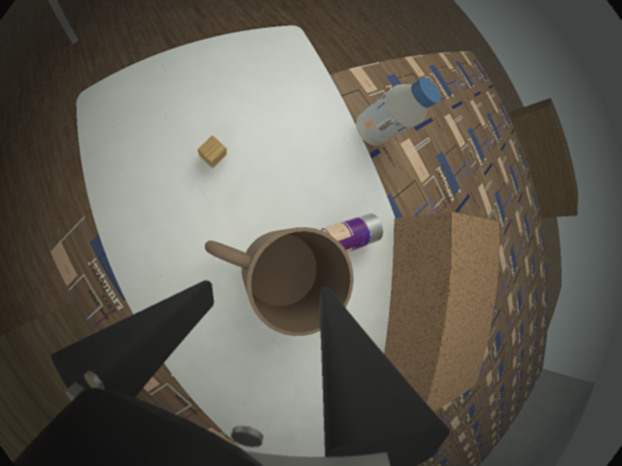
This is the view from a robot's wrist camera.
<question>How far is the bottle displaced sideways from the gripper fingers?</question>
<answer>11.2 centimetres to the right</answer>
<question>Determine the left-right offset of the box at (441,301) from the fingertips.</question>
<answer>15.6 centimetres to the right</answer>
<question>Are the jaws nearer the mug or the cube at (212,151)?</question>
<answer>the mug</answer>
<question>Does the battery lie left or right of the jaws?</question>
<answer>right</answer>
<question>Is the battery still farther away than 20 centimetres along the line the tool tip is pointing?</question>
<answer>no</answer>
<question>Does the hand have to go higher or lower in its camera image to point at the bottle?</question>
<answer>up</answer>
